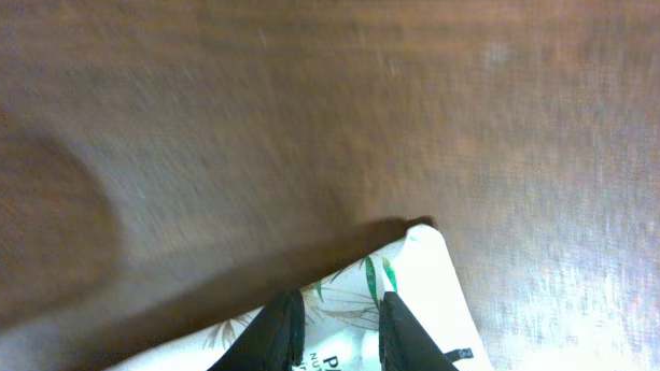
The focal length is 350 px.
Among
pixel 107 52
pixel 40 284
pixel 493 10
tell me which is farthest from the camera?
pixel 40 284

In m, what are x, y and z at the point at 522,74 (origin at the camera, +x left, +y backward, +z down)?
(-0.052, -0.093, -0.030)

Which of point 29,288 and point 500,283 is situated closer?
point 500,283

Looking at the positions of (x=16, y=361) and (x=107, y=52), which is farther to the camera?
(x=16, y=361)

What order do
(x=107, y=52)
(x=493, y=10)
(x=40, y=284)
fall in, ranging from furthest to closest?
(x=40, y=284), (x=107, y=52), (x=493, y=10)

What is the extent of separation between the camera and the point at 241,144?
0.375 ft

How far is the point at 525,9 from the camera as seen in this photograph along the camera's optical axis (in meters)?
0.09

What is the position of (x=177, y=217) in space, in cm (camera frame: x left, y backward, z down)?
(5.5, -12.6, 1.2)

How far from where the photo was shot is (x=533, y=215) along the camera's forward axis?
101 mm

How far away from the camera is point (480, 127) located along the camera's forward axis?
0.10 meters

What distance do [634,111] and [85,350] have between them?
0.22 m

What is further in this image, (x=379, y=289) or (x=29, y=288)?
(x=29, y=288)

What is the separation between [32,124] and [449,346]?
0.16m

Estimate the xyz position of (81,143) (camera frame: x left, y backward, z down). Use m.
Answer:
(0.091, -0.127, -0.015)

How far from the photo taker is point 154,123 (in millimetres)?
119

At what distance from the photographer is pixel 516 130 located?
97mm

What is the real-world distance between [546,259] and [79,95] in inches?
6.43

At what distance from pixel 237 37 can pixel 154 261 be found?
0.288ft

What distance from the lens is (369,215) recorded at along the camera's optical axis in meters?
0.11

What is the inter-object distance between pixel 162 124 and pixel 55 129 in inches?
1.76

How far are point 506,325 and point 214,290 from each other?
0.333 feet

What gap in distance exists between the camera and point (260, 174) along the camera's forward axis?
115mm

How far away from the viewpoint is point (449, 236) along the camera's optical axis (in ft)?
0.35
